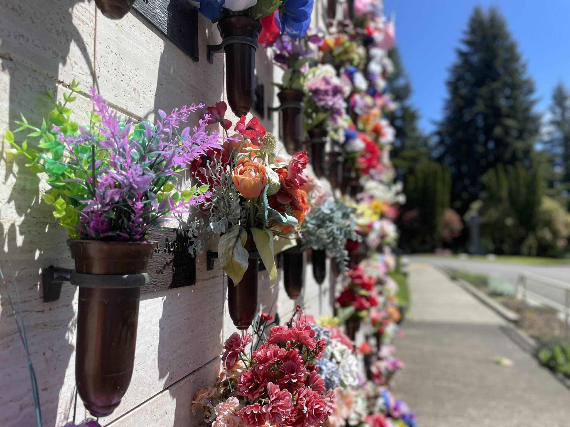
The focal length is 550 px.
<question>Roughly how long would you say the bronze vase at pixel 107,322 is in m? No need to be exact. Reply in plain English.</question>
<answer>I make the bronze vase at pixel 107,322 about 0.19 m.</answer>
<question>Which of the metal bracket at pixel 86,281 and the artificial flower arrangement at pixel 111,220 is the physically bigger object? Reply in plain English.</question>
<answer>The artificial flower arrangement is bigger.</answer>
<question>In the real world, how wide is the bright green foliage sprig at pixel 54,158 in m? No need to be exact. Reply in plain English.</question>
<answer>About 0.10 m, judging by the image.</answer>
<question>between the dark metal plaque at pixel 170,261 and the bright green foliage sprig at pixel 54,158 which is further from camera
Reply in plain English.</question>
<answer>The farther one is the dark metal plaque.</answer>
<question>Checking: how far is the metal bracket at pixel 86,281 from my camera right now in m? No need to be exact. Reply in plain English.</question>
<answer>It's about 0.60 m away.</answer>
<question>What's the z-distance of the bronze vase at pixel 107,322 from the camera in m? No need to be exact. Reply in plain English.</question>
<answer>Roughly 0.61 m from the viewpoint.</answer>
